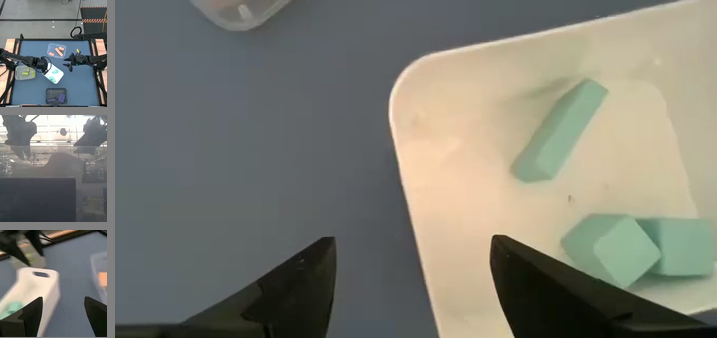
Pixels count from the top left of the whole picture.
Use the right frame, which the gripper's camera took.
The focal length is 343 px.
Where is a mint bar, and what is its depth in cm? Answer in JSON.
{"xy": [559, 129], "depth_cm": 18.5}
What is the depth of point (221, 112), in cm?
21.5
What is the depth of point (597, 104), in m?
0.187
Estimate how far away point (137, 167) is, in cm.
21.1
